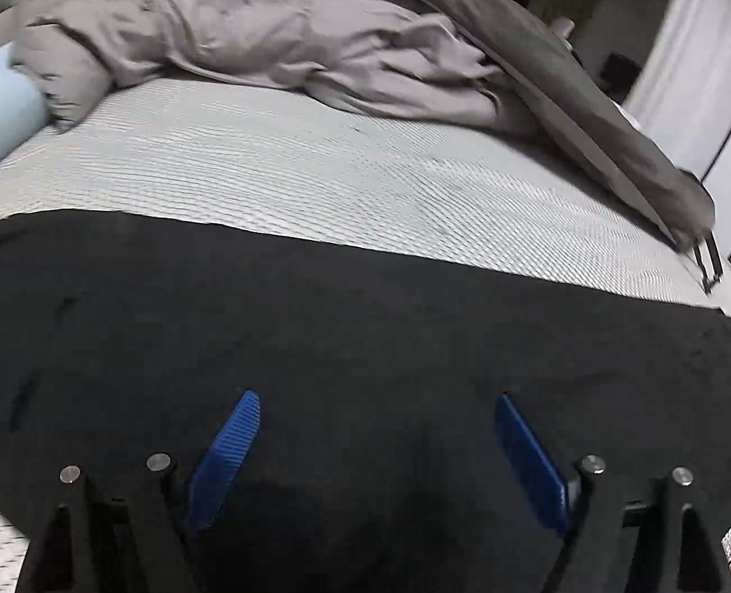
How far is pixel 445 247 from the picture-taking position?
314mm

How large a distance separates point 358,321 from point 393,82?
44.0cm

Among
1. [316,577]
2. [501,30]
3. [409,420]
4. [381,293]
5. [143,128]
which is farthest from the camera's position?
[501,30]

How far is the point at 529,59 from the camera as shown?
0.47 meters

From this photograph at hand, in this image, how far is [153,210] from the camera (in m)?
0.25

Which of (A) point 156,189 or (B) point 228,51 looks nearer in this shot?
(A) point 156,189

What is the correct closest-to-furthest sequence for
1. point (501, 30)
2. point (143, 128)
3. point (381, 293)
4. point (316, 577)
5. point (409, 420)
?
point (316, 577)
point (409, 420)
point (381, 293)
point (143, 128)
point (501, 30)

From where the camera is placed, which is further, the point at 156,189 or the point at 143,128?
the point at 143,128

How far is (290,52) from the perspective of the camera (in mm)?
448

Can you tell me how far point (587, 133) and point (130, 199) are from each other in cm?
67.3

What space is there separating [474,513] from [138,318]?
21.8 centimetres

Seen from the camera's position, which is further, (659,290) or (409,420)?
(659,290)

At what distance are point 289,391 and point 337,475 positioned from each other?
0.169ft

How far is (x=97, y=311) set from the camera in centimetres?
16.7

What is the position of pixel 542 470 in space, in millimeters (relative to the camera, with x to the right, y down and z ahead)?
(46, 45, 73)

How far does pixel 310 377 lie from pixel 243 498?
76 mm

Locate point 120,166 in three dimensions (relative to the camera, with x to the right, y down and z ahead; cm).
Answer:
(-26.5, -14.2, 28.6)

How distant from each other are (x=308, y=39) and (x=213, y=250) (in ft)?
1.39

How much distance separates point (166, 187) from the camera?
277 millimetres

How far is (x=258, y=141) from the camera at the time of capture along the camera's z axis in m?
0.37

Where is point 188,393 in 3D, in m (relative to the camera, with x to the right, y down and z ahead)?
(-0.091, 0.049, 0.156)

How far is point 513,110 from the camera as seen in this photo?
0.56 metres

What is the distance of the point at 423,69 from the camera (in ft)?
1.57
